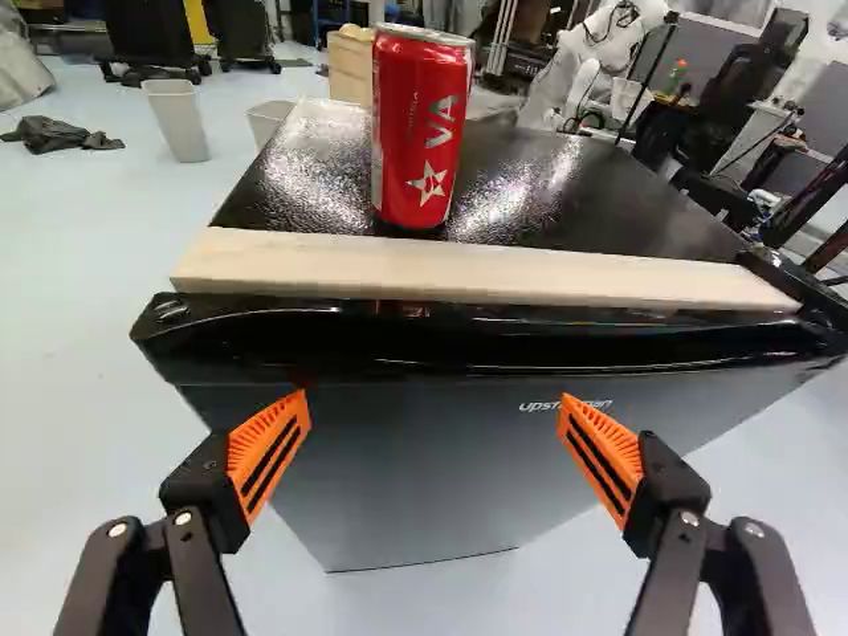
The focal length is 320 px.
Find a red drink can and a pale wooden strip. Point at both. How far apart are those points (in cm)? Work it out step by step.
Red drink can: pixel (422, 126), depth ≈ 18.5 cm
Pale wooden strip: pixel (477, 272), depth ≈ 20.8 cm
Gap in the image plane ≈ 8.8 cm
Depth gap = 20.8 - 18.5 = 2.3 cm
Distance = √(gap in the image plane² + depth gap²) = √(8.8² + 2.3²) = 9.1 cm
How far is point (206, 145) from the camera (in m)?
1.894
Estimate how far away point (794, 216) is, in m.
1.712
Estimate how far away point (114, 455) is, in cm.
77.9
